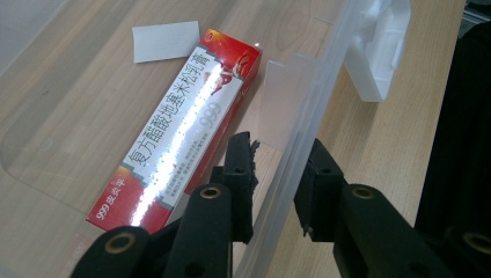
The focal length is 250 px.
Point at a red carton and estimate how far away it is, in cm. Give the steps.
Location: (159, 172)
Edge pixels: (148, 119), (209, 159)
Size in the image = √((209 - 148)² + (159 - 119)²) = 73 px
Real size ≈ 4.4 cm
Depth = focal length × real size / size in the image = 250 × 4.4 / 73 = 15.1 cm
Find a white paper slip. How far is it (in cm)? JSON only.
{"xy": [166, 42], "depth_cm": 19.8}
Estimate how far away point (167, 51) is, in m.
0.195
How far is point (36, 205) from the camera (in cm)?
16.2
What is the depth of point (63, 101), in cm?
18.1
